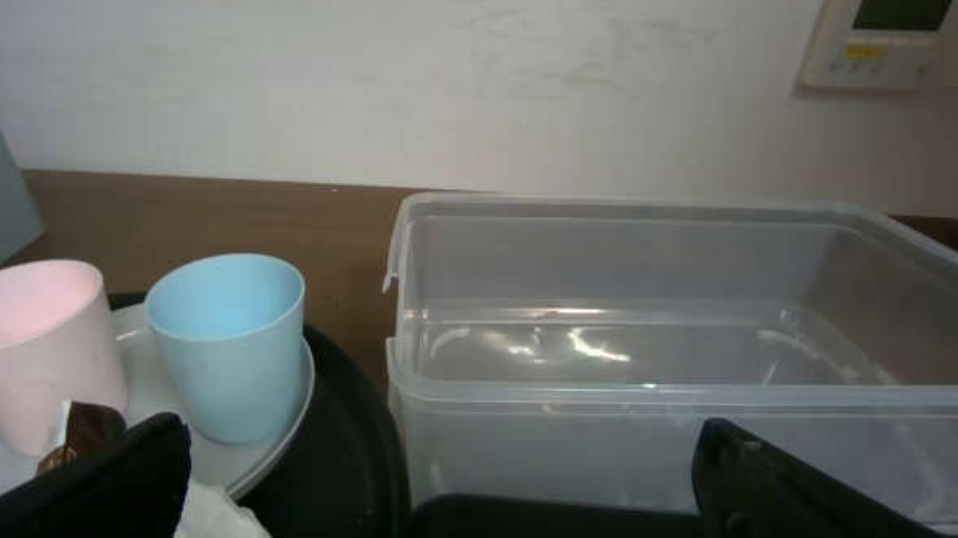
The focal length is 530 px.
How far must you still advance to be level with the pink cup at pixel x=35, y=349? 12.9cm.
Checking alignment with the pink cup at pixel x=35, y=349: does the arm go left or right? Left.
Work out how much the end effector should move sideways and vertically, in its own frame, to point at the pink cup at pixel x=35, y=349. 18.8cm left, 7.3cm down.
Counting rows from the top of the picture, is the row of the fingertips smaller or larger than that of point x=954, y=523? Smaller.
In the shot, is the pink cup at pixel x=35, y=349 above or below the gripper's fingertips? Above.
